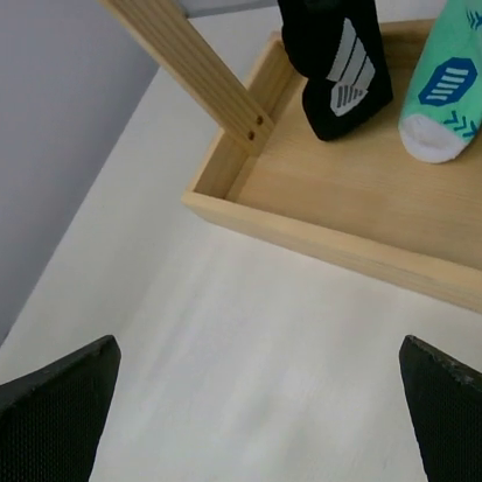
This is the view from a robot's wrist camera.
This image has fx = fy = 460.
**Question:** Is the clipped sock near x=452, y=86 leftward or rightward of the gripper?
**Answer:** right

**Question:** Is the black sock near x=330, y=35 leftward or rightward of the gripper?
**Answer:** right

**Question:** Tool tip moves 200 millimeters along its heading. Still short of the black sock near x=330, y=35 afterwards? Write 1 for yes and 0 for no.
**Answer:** 1

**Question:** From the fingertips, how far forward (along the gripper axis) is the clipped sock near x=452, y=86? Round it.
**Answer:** 0.29 meters

